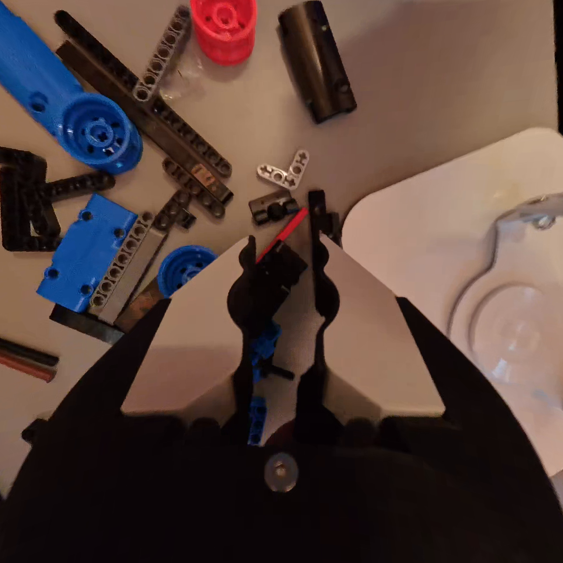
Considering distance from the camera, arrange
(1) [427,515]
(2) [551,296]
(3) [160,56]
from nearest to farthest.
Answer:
(1) [427,515], (3) [160,56], (2) [551,296]

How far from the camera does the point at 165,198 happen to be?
0.511 ft

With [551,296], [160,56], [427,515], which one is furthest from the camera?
[551,296]

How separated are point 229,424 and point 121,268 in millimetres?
102

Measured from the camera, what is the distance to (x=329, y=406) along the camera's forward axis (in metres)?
0.077

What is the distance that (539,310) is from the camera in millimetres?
186

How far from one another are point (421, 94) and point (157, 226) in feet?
0.553

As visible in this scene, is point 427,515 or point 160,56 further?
point 160,56

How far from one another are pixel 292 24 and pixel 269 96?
0.035 m

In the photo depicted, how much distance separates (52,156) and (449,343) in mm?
188

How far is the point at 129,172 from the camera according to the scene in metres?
0.151

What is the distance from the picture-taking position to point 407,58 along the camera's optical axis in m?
0.165

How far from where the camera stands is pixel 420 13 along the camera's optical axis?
0.534ft

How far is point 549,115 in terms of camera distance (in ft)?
0.600

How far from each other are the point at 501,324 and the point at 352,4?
8.10 inches

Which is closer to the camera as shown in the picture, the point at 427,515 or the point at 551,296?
the point at 427,515

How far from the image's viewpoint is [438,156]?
0.176 meters

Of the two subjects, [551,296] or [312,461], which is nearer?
[312,461]

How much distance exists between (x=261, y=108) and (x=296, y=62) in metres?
0.030

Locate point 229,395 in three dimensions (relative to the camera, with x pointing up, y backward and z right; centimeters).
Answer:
(-2.6, -7.1, -1.2)

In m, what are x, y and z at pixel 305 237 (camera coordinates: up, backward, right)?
(0.026, -0.169, 0.014)

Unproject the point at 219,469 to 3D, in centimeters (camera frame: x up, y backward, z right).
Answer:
(-3.1, -5.1, -1.0)

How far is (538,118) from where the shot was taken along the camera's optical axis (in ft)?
0.598
